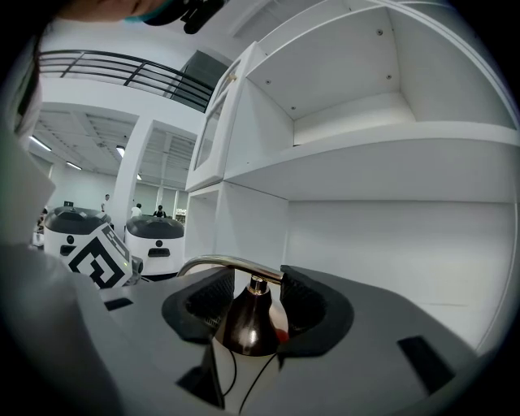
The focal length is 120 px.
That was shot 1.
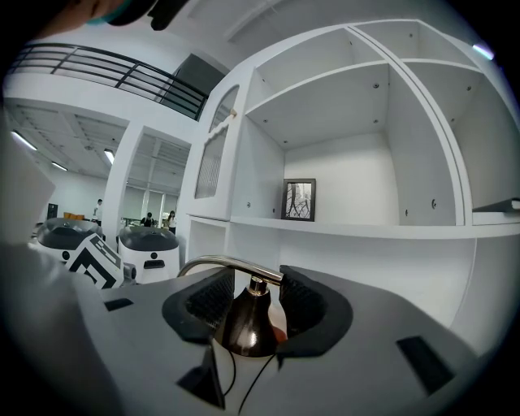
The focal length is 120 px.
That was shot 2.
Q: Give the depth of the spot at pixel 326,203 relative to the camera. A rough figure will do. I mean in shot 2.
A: The depth is 14 inches.
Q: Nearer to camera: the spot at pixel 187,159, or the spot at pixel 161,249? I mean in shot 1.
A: The spot at pixel 161,249 sits closer.
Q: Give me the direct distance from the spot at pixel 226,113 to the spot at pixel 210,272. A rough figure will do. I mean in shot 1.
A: About 12 inches.
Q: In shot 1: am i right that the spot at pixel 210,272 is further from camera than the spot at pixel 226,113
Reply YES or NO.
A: NO
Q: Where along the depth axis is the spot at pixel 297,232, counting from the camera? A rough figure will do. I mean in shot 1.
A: Roughly 14 inches from the viewpoint.
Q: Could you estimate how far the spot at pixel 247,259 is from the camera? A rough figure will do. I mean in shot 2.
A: Depth: 13 inches.
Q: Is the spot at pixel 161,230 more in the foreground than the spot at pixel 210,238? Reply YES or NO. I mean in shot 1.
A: NO
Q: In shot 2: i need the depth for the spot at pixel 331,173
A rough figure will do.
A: Depth: 14 inches.
